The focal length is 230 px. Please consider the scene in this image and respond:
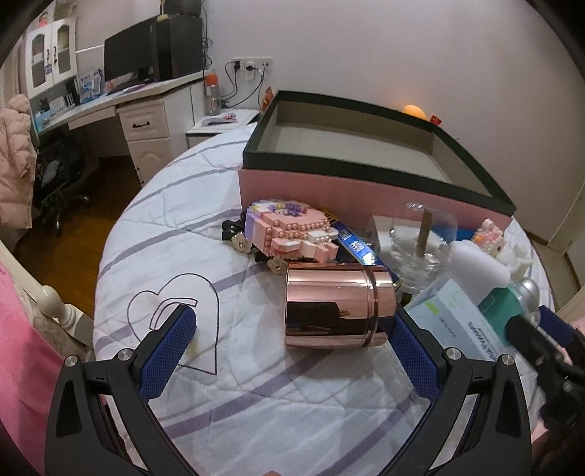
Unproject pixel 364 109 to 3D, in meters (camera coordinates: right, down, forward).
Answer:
(0.124, -0.212, 0.304)

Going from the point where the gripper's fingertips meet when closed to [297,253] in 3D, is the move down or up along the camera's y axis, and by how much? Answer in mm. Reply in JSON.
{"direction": "up", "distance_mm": 28}

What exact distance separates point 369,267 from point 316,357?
0.056 meters

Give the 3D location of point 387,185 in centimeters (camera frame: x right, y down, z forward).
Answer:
(7.4, -4.1, 15.1)

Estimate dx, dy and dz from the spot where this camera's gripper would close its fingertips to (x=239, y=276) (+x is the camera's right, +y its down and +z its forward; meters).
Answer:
(-0.030, -0.012, 0.012)

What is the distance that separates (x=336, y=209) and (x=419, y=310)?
0.098 meters

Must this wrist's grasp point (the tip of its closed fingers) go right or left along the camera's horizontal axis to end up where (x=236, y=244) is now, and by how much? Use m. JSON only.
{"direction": "left", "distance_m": 0.036}

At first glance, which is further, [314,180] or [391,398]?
[314,180]

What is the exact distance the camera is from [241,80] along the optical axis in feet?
3.521

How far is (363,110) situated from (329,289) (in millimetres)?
328

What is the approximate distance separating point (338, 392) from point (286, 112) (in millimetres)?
359

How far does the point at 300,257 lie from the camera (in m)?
0.131

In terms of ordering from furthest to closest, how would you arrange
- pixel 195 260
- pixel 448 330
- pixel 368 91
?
pixel 368 91, pixel 195 260, pixel 448 330

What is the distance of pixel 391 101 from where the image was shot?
3.429ft

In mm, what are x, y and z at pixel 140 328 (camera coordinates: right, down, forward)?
(-90, 53, 109)

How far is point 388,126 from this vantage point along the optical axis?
31.7 centimetres

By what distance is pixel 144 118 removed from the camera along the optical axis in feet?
2.558

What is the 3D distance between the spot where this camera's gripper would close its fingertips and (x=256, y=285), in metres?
0.022

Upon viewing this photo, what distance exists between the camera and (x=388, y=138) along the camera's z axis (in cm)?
33.0

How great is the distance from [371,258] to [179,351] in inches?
4.88

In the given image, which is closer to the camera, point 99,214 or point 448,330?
point 448,330

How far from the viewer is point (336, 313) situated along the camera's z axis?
0.311ft

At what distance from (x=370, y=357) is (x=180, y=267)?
13.3 cm

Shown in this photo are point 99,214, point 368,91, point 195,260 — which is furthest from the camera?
point 99,214

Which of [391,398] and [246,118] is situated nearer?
[391,398]

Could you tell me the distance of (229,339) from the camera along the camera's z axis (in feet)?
0.371

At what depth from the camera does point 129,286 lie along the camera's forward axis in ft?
0.413
